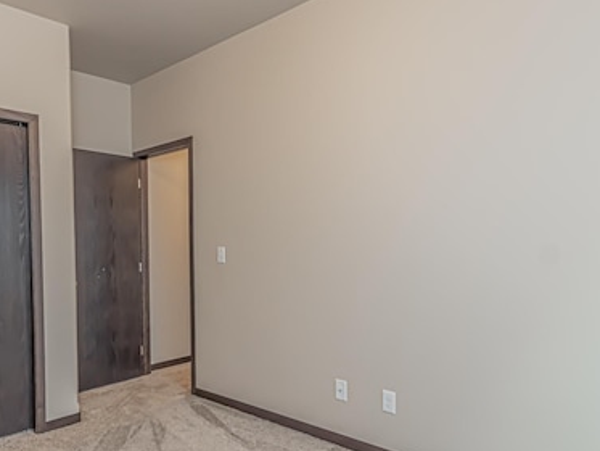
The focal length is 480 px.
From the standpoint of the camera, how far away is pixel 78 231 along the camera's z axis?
3781 mm

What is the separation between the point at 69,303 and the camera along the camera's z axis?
3133 mm

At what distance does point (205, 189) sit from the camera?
3692 millimetres

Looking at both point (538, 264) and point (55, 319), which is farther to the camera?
point (55, 319)

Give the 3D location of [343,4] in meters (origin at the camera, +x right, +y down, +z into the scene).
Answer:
(0.23, -1.26, 2.96)

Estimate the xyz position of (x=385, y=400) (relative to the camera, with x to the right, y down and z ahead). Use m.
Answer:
(0.46, 0.97, 2.72)

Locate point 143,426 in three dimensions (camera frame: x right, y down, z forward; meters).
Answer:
(-1.04, 1.34, 3.03)

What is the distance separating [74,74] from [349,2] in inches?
93.5

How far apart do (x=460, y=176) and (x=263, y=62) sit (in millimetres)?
1581

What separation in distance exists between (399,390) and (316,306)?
688 millimetres

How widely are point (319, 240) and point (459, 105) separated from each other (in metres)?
1.05

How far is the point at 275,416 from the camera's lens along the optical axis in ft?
10.5

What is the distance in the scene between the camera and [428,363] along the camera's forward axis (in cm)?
257

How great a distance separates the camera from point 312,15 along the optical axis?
3.10 meters

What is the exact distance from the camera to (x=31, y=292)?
115 inches

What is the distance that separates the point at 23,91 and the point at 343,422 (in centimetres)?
287

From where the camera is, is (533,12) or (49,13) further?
(49,13)

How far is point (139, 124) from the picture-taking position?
4.24 m

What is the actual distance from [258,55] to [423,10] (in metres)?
1.16

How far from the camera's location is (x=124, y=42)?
3.47 metres

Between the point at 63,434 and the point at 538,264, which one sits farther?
the point at 63,434
